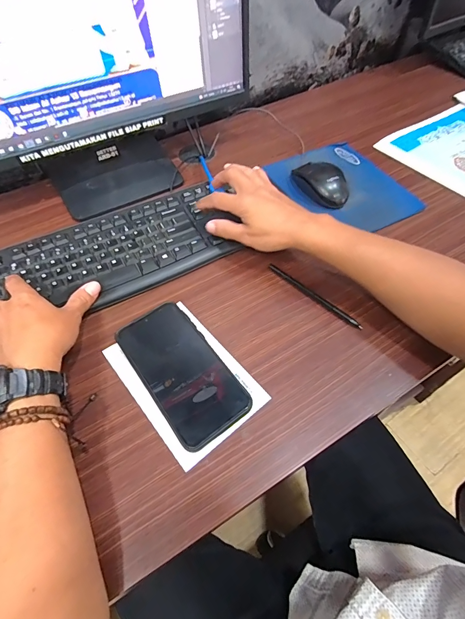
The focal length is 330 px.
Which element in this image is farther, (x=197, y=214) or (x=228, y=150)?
(x=228, y=150)

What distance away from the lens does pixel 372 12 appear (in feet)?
2.394

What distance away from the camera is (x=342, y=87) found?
76.7cm

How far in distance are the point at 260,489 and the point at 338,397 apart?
0.122 meters

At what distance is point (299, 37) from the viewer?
2.262ft

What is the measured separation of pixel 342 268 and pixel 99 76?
0.411 m

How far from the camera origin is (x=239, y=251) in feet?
1.528

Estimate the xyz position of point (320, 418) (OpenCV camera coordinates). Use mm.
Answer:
(88, 110, 337)

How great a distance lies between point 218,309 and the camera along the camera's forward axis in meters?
0.408

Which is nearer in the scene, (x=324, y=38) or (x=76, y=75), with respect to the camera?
(x=76, y=75)

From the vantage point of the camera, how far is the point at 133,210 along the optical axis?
1.622 feet

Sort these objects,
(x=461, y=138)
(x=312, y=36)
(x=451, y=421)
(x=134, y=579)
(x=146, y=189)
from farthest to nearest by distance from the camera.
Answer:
(x=451, y=421) → (x=312, y=36) → (x=461, y=138) → (x=146, y=189) → (x=134, y=579)

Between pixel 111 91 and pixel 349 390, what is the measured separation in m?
0.503

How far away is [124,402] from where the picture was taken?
346mm

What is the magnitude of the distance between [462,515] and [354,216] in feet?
1.654

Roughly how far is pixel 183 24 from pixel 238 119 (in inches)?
7.96

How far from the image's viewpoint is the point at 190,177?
22.53 inches

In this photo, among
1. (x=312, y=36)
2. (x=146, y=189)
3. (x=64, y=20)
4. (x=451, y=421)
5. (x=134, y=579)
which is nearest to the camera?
(x=134, y=579)

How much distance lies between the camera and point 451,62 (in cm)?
75.2

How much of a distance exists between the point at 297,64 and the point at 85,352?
0.748 meters

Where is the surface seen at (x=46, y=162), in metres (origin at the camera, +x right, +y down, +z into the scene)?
(-0.338, -0.268, 0.606)

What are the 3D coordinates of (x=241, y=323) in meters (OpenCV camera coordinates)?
(0.010, 0.017, 0.399)

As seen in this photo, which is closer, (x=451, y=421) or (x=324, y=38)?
(x=324, y=38)
